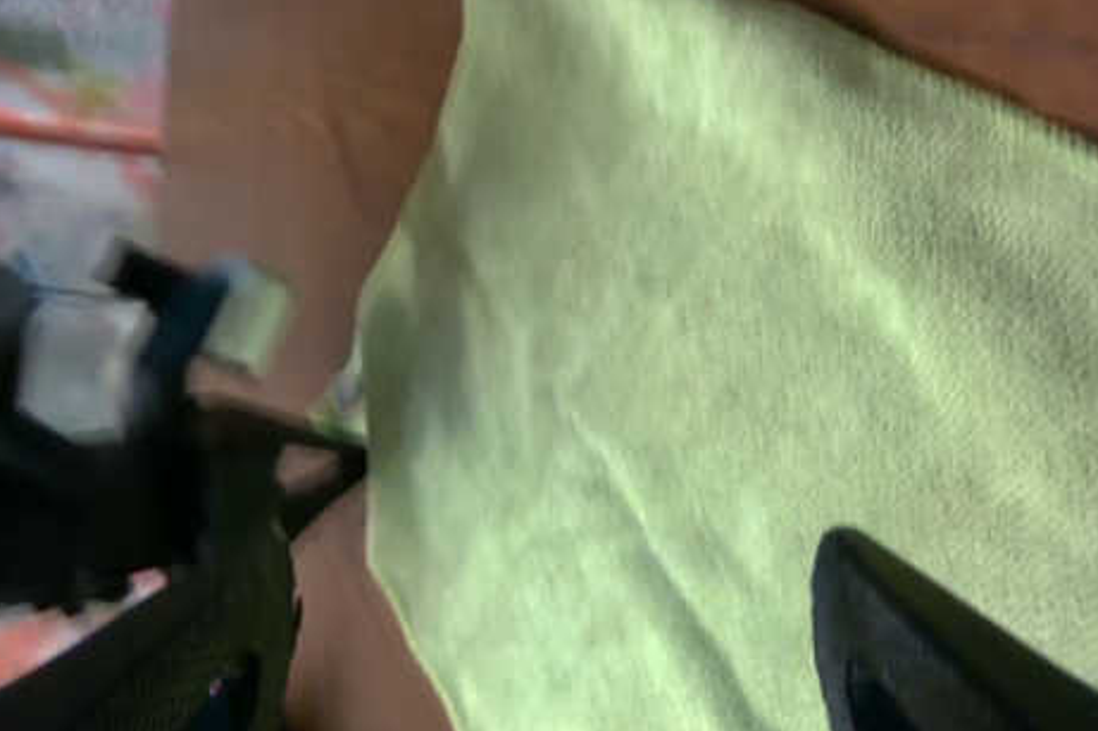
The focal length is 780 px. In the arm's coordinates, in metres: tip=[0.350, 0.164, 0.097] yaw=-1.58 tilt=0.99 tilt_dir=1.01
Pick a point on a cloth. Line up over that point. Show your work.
Cloth: at (782, 303)
Going straight down, the gripper lands at: (959, 482)
Offset right in the picture ≈ -0.043 m
Offset up in the picture ≈ 0.039 m
Picture right, in the arm's axes = (cos(yaw), sin(yaw)) = (cos(-1.58), sin(-1.58)) = (-0.009, -1.000)
Picture up, in the arm's axes = (-sin(yaw), cos(yaw)) = (1.000, -0.009)
Move = offset right × picture right + offset up × picture up = -0.043 × (-0.009, -1.000) + 0.039 × (1.000, -0.009) = (0.039, 0.043) m
New position = tip + move = (0.350, 0.164) + (0.039, 0.043) = (0.389, 0.207) m
Distance to move = √(0.039² + 0.043²) = 0.058 m
Lined up before moving (within 0.02 m)? 0.058 ≥ 0.02, so no
